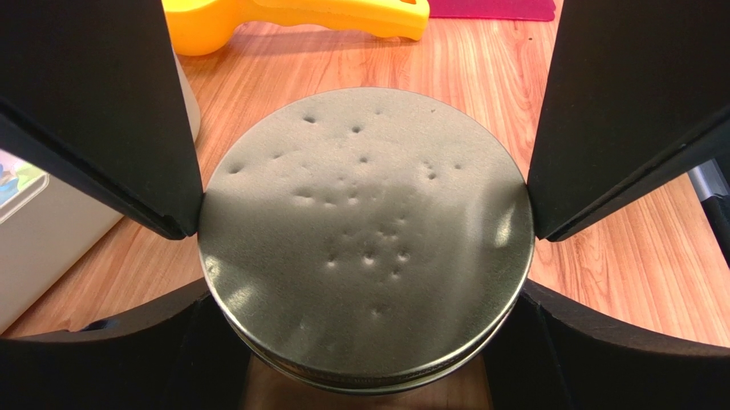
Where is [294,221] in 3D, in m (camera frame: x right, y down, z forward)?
(-0.017, 0.003, 0.085)

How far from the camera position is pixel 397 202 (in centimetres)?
8.6

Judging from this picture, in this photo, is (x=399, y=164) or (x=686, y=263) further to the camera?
(x=686, y=263)

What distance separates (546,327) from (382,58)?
194 mm

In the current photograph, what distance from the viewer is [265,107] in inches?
8.11

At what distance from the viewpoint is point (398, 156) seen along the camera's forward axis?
9.3 cm

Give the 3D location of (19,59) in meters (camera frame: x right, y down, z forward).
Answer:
(-0.041, -0.017, 0.043)

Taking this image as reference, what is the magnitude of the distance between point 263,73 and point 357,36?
68mm

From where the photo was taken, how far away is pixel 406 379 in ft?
0.234

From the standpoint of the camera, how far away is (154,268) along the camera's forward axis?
154 mm

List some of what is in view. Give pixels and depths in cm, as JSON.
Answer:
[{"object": "round metal lid", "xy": [360, 290], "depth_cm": 7.6}]

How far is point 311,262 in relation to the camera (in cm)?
7.9

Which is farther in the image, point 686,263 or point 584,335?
point 686,263

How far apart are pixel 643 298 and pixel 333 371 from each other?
0.456 ft

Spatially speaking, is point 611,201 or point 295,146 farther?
point 295,146

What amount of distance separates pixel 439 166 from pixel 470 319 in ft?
0.122

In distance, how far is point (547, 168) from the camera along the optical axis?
84 millimetres

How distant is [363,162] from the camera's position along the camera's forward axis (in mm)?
92
